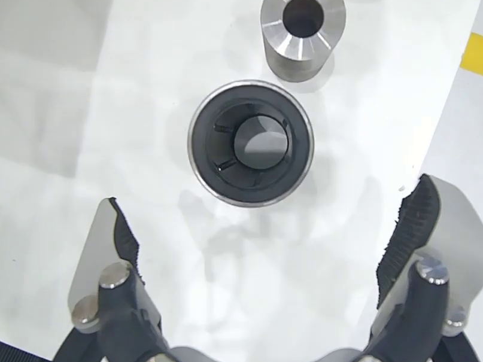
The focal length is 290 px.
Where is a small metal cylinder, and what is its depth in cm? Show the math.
Pixel: (304, 9)
Endpoints: (261, 27), (344, 27)
Apparent size = 344 - 261 = 83 px
True size ~ 3.7 cm
Depth = focal length * true size / apparent size = 290 * 3.7 / 83 = 12.9 cm
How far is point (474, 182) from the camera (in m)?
0.76
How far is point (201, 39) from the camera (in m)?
0.17
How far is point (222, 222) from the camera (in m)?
0.19
